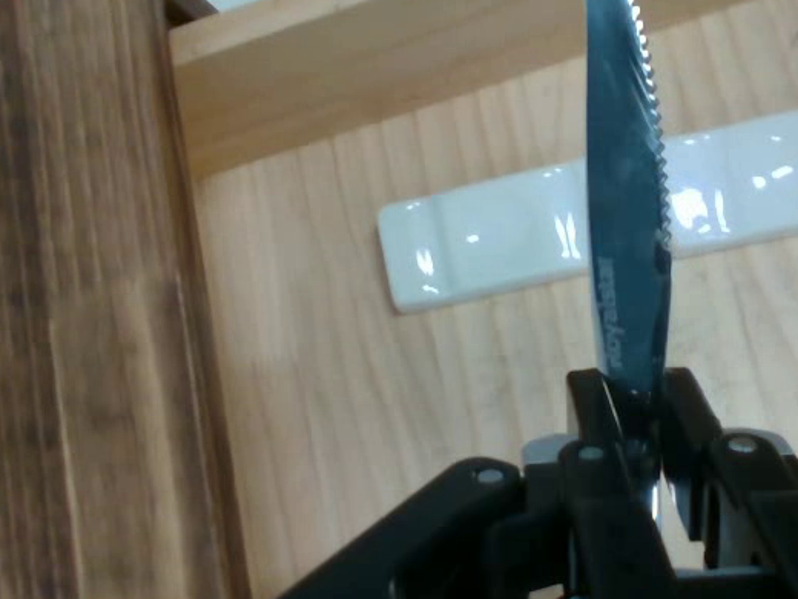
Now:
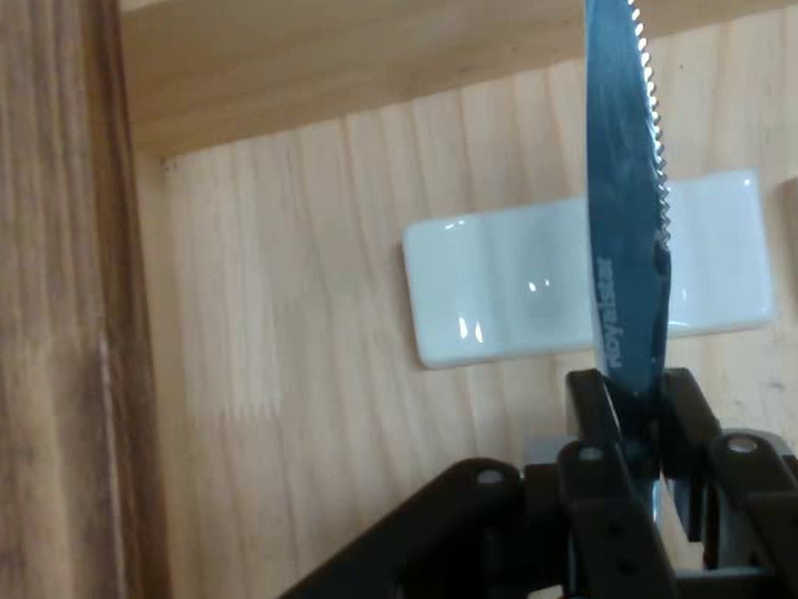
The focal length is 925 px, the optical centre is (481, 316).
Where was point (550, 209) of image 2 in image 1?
[481, 189]
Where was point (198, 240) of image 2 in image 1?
[228, 236]
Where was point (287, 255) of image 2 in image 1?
[295, 242]
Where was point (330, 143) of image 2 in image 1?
[322, 158]
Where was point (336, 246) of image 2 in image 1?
[331, 232]
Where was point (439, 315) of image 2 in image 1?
[407, 271]
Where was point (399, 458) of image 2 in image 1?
[386, 384]
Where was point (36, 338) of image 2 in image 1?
[133, 277]
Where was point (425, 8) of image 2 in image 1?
[381, 52]
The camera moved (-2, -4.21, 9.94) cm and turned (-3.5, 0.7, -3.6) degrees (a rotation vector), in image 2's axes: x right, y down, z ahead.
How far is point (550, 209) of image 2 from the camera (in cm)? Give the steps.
Same point in image 1: (481, 189)
Lens distortion: small
Corrected for the turn = (481, 189) rotated by (3.5, -0.7, 3.6) degrees = (479, 131)
Disparity in y = 131 - 209 = -78 px
Pixels from centre = 131 - 316 = -185 px
Depth = (focal length * move down - pixels from centre * move ahead) / disparity = (925 * (-4.21) - (-185) * 9.94) / (-78) = (-3894.25 - (-1838.9)) / (-78) = -2055.35 / (-78) = 26.4 cm
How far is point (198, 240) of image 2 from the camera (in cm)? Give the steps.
Same point in image 1: (228, 236)
Lens distortion: small
Corrected for the turn = (228, 236) rotated by (3.5, -0.7, 3.6) degrees = (221, 162)
Disparity in y = 162 - 240 = -78 px
Pixels from centre = 162 - 316 = -154 px
Depth = (focal length * move down - pixels from centre * move ahead) / disparity = (925 * (-4.21) - (-154) * 9.94) / (-78) = (-3894.25 - (-1530.76)) / (-78) = -2363.49 / (-78) = 30.3 cm
